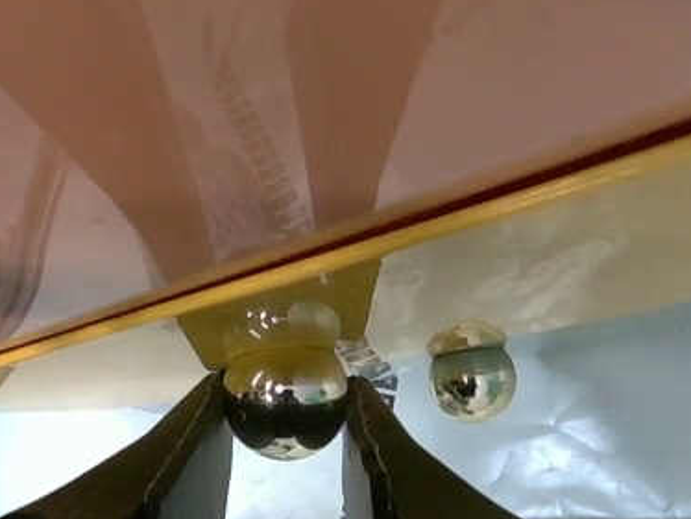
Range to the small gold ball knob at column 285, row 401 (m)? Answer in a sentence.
The depth is 0.122 metres.
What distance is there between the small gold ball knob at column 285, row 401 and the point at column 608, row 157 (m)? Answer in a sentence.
That's roughly 0.070 metres.
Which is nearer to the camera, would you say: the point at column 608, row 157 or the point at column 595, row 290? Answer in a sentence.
That would be the point at column 608, row 157.
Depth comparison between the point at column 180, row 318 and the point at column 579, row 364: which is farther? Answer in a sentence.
The point at column 579, row 364 is further away.
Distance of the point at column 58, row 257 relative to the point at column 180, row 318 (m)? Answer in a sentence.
It comes to 0.026 metres.
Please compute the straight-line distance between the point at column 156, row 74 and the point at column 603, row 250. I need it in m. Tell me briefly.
Approximately 0.067 metres.
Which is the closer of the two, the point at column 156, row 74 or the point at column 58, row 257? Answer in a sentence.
It's the point at column 156, row 74.
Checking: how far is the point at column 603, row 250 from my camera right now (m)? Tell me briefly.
Looks like 0.098 metres.
